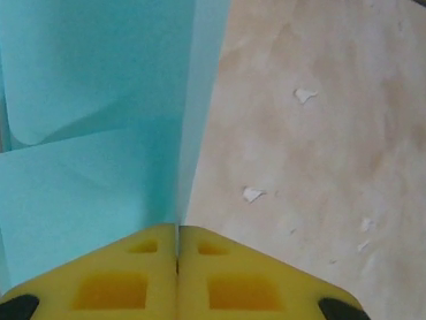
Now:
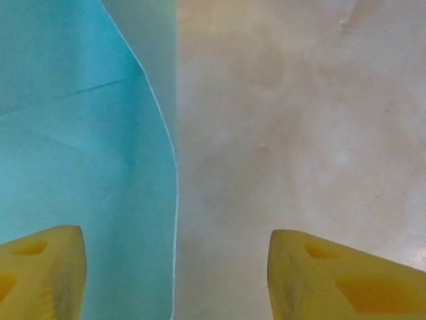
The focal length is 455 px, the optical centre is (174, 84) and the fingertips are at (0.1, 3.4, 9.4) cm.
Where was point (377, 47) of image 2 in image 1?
[227, 101]
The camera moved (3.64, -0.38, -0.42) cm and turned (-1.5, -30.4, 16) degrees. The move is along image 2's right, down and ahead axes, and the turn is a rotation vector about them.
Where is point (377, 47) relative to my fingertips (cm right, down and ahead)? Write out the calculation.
Match in image 1: (227, 101)
Lens distortion: small
With the camera's turn undone = (227, 101) rotated by (1.5, 30.4, -16) degrees = (515, 33)
Shift in x = 515 - 377 = 138 px
Pixels from centre = 515 - 174 = 341 px
Depth = (focal length * move right - pixels from centre * move ahead) / shift = (455 * 3.64 - 341 * (-0.42)) / 138 = (1656.2 - (-143.22)) / 138 = 1799.42 / 138 = 13.0 cm
Right of the camera = (x - centre x) * depth / focal length = (377 - 174) * 13.0 / 455 = 5.8 cm
Down from the camera = (y - centre y) * depth / focal length = (47 - 84) * 13.0 / 455 = -1.1 cm
Offset = (right, down, depth) - fingertips = (5.8, -1.1, 13.0) - (0.1, 3.4, 9.4) = (5.7, -4.5, 3.6) cm
If I closed now, would that point be between the fingertips? no
